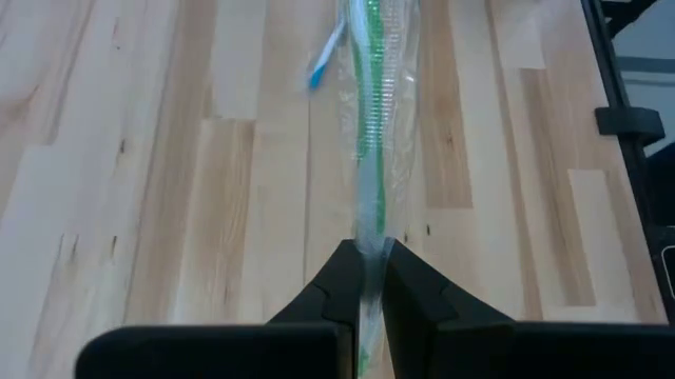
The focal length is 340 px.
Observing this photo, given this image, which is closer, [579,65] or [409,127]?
[409,127]

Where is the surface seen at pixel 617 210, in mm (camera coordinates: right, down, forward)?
(231, 14, 281)

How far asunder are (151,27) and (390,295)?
33.6 cm

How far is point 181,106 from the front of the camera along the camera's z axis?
11.12 inches

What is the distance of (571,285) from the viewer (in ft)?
0.85

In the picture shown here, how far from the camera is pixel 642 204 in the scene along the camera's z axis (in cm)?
28.4

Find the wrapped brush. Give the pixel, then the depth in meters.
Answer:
(369, 126), 0.094 meters

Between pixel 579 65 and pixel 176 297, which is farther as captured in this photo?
pixel 579 65

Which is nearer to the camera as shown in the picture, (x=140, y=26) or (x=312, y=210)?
(x=312, y=210)

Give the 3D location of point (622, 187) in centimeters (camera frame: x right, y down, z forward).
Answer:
(24.1, -0.4, 28.8)

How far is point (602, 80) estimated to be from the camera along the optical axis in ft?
1.05

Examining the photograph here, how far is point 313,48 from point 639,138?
30.3cm

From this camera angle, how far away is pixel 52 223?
0.25 m

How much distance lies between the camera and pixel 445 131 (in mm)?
293

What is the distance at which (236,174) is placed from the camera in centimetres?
26.8

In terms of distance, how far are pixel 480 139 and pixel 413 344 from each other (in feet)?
0.86

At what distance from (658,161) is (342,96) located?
0.928ft

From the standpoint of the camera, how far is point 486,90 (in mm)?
309
